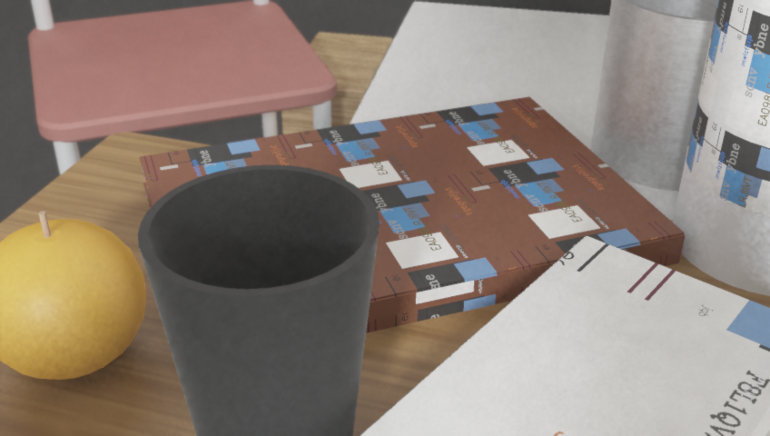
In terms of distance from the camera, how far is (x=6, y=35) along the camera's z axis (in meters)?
2.775

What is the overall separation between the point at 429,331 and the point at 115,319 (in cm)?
12.8

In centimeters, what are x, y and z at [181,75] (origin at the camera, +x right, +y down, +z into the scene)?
(-31.3, -21.8, 140.5)

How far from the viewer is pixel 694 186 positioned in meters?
0.419

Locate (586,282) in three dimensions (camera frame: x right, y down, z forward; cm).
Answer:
(7.7, 2.4, 35.0)

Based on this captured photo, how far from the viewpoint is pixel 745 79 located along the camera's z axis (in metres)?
0.374

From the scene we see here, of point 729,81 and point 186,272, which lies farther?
point 729,81

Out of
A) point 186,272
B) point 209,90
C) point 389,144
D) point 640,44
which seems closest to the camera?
point 186,272

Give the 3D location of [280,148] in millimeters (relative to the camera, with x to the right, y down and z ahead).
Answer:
(-56, -37, 489)

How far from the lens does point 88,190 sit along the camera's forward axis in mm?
484

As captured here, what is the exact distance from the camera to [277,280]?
0.316m

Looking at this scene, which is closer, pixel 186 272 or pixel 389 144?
pixel 186 272

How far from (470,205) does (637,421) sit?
0.172 metres

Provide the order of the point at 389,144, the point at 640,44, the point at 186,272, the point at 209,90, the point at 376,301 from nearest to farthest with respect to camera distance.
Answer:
1. the point at 186,272
2. the point at 376,301
3. the point at 640,44
4. the point at 389,144
5. the point at 209,90

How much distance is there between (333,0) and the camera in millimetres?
3057

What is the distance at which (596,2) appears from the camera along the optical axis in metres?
0.742

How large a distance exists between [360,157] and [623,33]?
0.150 m

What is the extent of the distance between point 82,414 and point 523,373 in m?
0.167

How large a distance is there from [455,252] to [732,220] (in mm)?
122

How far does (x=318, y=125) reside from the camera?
1411 mm

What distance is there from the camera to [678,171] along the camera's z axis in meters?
0.482

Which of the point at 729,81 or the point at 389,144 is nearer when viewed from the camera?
the point at 729,81

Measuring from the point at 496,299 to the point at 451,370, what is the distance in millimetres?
99
